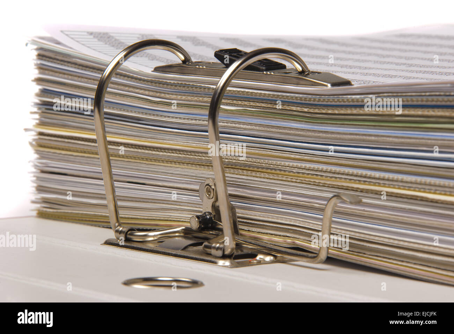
Operator: What distance is the metal lever plate at pixel <256, 76> from the camera at?
Robot: Roughly 0.379 meters
